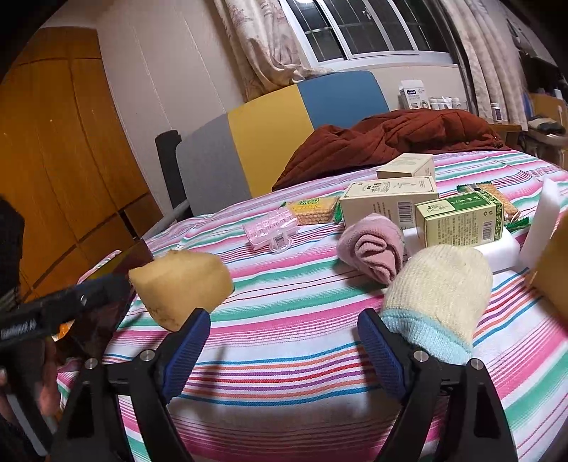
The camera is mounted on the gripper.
What's the distance to point (247, 368) from the camera position? Report lengths in centimeters.
around 12.7 centimeters
i need the depth for the cream sock seen at (436, 295)
Report lengths in centimeters.
around 7.9 centimeters
If you stretched a string from the green box seen at (459, 221) straight to the cream sock seen at (436, 295), how long would it be? Report lengths in centimeters.
around 6.7 centimeters
Between the green box seen at (459, 221) and point (247, 246), which is nearer the lens?
the green box seen at (459, 221)
Is point (113, 262) nearer to the point the photo was taken from than point (337, 392)? (Y/N)
N
i need the depth for point (330, 259)
Report lengths in centimeters.
around 20.5 centimeters
From the camera, how far is point (250, 379)? Report lengths in centimeters.
around 11.9 centimeters
Give the depth of point (302, 424) relative to the camera. Report lengths in centimeters.
around 8.5 centimeters
